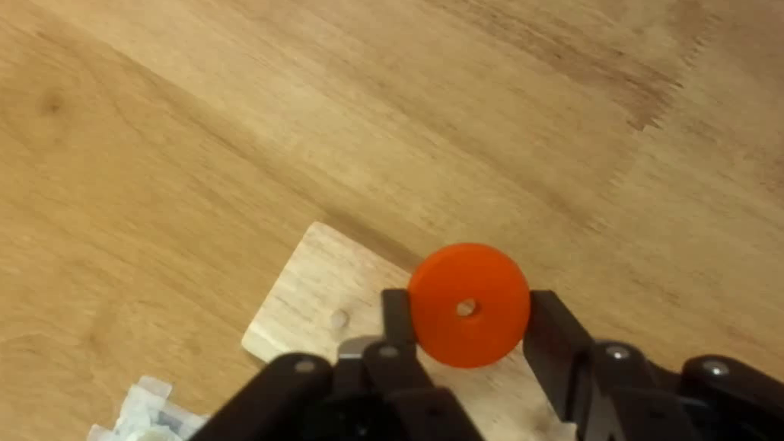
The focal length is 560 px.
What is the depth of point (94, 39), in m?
0.224
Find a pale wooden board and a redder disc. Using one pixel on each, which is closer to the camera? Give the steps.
Pale wooden board: at (335, 276), depth: about 20.2 cm
Redder disc: at (466, 285), depth: about 16.4 cm
Compare the depths: 16.4 < 20.2
Closer to the camera: redder disc
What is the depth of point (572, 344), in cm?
13.5
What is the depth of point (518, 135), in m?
0.218
